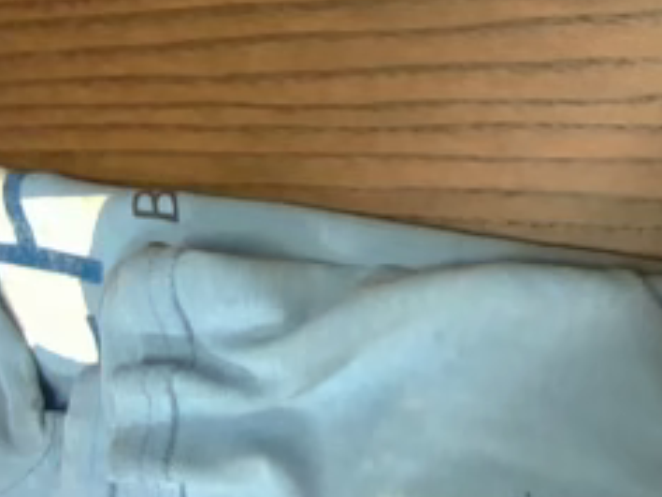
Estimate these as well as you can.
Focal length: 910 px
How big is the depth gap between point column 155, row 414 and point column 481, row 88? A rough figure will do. roughly 2 inches
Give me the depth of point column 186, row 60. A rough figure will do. roughly 11 inches
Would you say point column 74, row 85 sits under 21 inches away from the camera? yes
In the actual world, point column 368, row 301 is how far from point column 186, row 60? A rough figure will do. roughly 4 inches
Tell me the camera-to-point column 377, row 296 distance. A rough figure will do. roughly 10 inches
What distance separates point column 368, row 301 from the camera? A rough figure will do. roughly 10 inches
